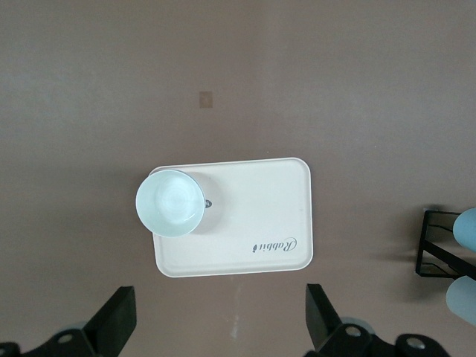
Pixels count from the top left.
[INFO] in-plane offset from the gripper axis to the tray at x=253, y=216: 0.035 m right / 0.040 m down
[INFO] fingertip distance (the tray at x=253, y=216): 0.395 m
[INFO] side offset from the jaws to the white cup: 0.119 m left
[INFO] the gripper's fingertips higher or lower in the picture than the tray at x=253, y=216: lower
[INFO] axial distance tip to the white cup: 0.379 m
